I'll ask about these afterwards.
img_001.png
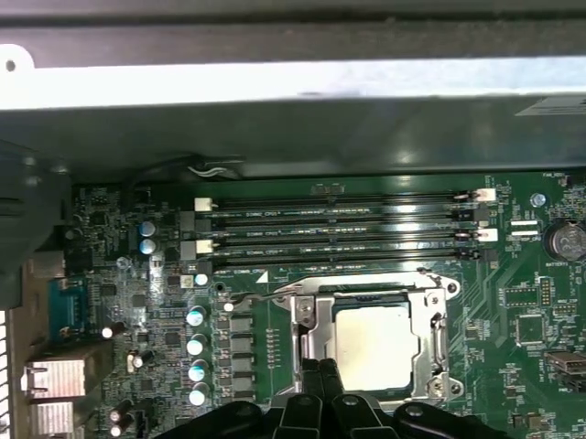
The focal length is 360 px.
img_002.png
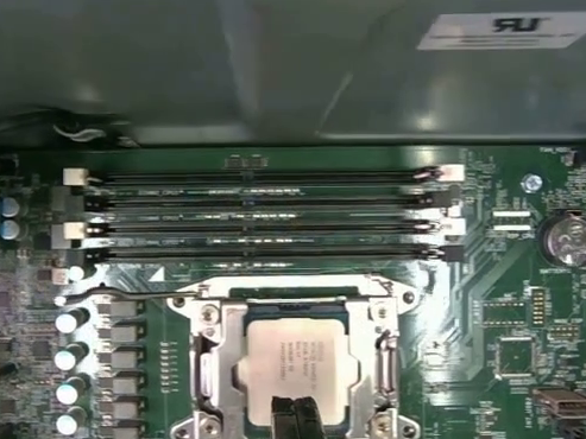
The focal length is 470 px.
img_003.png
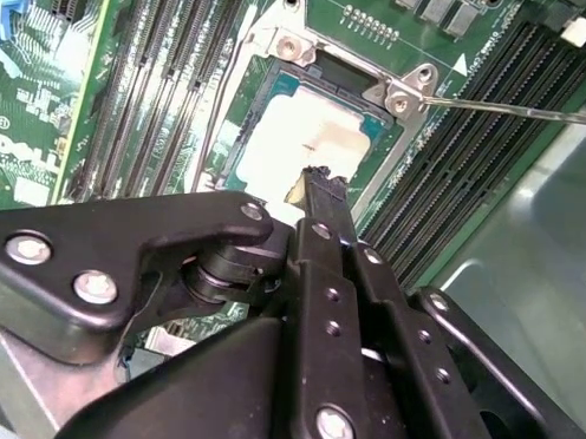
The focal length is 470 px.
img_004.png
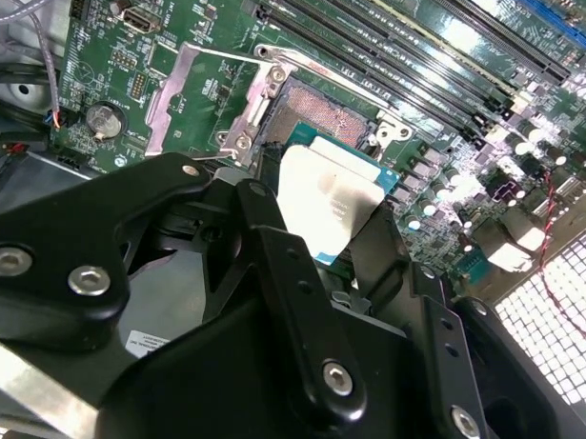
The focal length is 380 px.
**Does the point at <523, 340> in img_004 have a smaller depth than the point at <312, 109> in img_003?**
No

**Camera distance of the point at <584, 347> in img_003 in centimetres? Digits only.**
15.1

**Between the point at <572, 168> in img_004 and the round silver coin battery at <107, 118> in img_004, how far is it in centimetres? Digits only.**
28.2

